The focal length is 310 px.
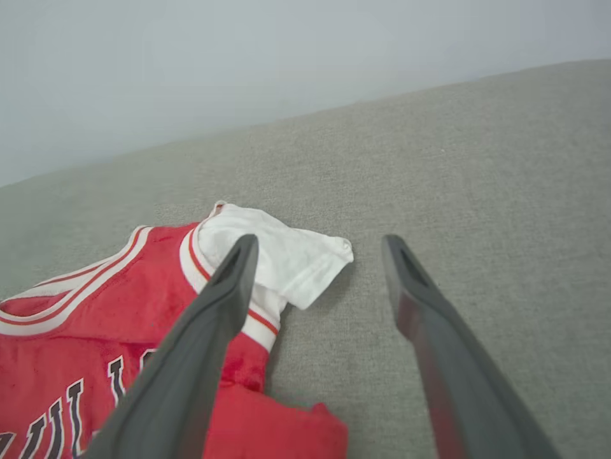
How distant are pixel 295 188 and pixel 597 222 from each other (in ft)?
0.733

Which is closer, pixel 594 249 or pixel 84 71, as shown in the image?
pixel 594 249

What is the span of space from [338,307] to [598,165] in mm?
223

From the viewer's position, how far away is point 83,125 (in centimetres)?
59.2

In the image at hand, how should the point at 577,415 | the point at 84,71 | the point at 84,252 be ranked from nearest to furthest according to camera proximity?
the point at 577,415
the point at 84,252
the point at 84,71

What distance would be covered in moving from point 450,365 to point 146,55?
0.588m

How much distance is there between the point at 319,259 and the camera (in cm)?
19.4

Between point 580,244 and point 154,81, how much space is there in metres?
0.594

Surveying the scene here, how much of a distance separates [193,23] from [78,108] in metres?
0.290

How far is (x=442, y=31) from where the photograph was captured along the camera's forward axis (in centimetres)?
42.8

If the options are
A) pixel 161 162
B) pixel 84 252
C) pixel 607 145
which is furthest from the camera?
pixel 161 162

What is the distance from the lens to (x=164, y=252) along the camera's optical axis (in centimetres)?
24.5

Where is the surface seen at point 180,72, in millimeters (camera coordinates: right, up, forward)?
(-203, 253, 502)

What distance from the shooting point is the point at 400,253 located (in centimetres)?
9.6

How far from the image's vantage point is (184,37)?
1.510 ft

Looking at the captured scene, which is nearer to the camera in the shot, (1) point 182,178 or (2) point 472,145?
(2) point 472,145

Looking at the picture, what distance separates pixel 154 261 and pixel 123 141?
1.595 ft

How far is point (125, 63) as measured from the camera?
49.5 cm

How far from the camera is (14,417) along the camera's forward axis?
0.218 meters

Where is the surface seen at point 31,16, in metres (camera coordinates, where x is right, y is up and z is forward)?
(-0.411, 0.318, 0.448)

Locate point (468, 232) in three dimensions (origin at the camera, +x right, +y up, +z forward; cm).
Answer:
(11.3, -0.2, 21.1)

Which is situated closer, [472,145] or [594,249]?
[594,249]

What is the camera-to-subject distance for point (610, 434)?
0.437 feet
